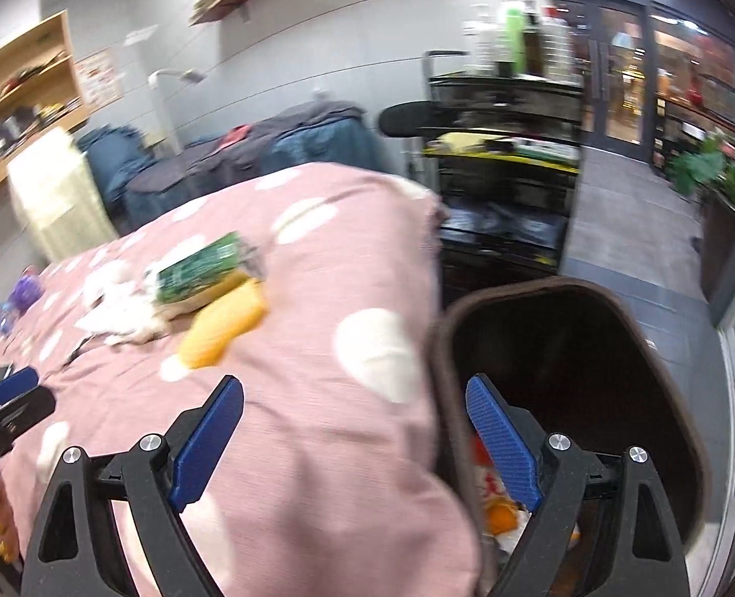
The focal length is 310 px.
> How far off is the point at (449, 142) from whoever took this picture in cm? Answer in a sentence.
The distance from the camera to the point at (449, 142) comes out to 55.8cm.
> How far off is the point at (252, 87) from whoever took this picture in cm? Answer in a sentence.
The distance from the camera to the point at (252, 87) comes out to 139.7cm.
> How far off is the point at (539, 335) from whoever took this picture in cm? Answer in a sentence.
The distance from the camera to the point at (539, 335) comes out to 30.6cm.
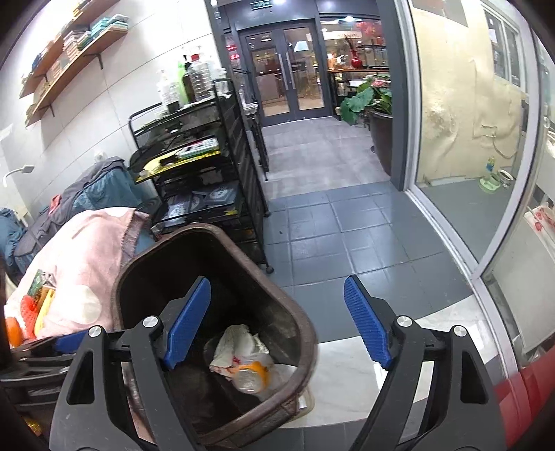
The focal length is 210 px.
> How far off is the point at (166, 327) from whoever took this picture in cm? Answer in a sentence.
The distance from the camera to the point at (166, 327) comes out to 6.9cm.
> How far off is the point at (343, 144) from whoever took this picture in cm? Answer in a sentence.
The distance from the camera to the point at (343, 144) comes out to 251.4cm.
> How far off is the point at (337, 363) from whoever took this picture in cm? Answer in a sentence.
The distance from the camera to the point at (337, 363) comes out to 63.1cm.
